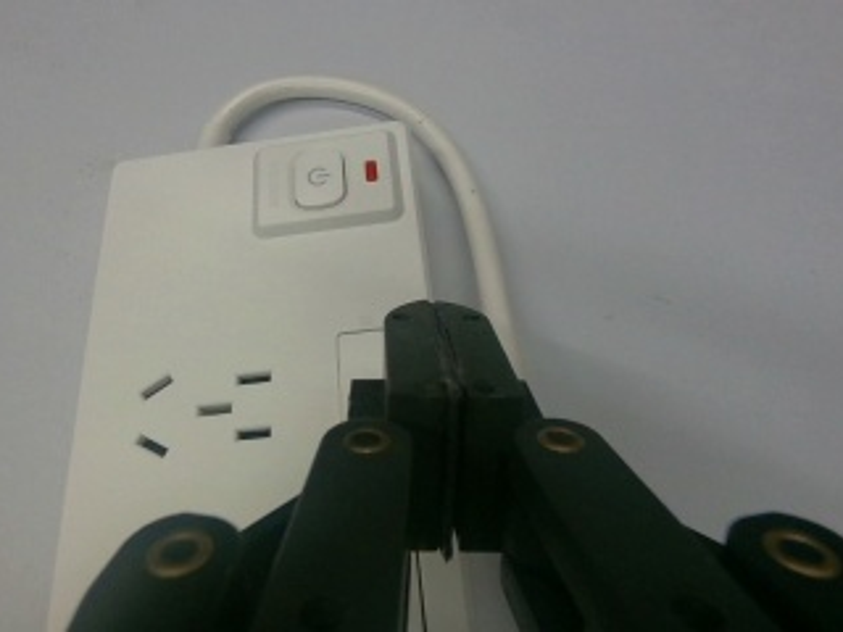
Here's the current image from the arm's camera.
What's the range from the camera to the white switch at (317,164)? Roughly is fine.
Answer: 0.15 meters
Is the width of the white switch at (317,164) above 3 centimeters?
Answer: No
